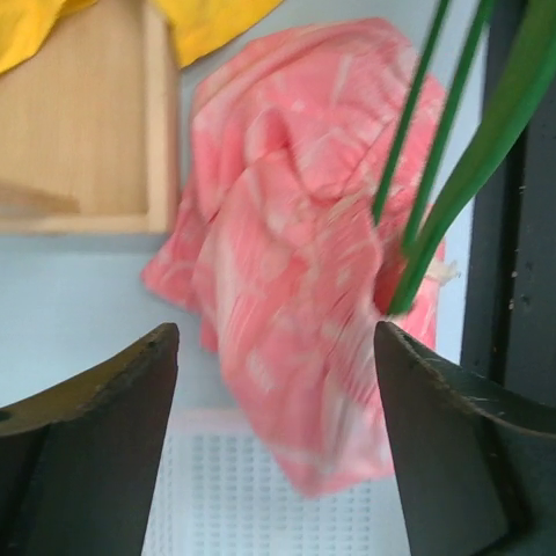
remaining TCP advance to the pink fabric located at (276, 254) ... 11.4 cm
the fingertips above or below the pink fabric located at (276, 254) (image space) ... below
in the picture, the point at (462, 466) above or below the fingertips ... below
